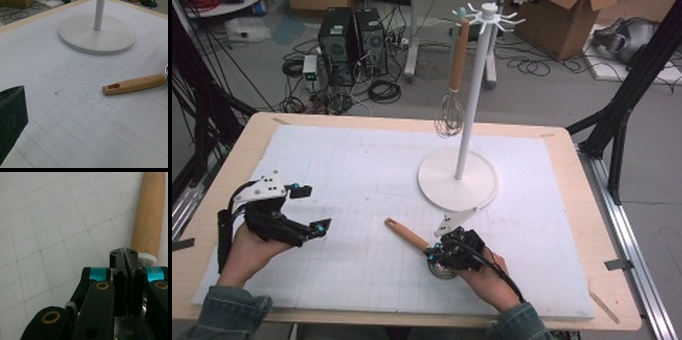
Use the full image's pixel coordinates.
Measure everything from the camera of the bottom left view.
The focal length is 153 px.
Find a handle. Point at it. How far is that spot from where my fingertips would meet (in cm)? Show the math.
Where the fingertips would meet: at (118, 264), depth ≈ 11.2 cm
Handle: at (148, 214), depth ≈ 12.1 cm
Forward = object depth - fingertip depth = 12.1 - 11.2 = 0.9 cm
Right of the fingertips ≈ 2.5 cm
Down from the fingertips ≈ -4.0 cm
Distance = √(forward² + right² + down²) = √(0.9² + 2.5² + (-4.0)²) = 4.8 cm
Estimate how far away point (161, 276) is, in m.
0.075
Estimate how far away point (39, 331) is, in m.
0.047
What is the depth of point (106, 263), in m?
0.129
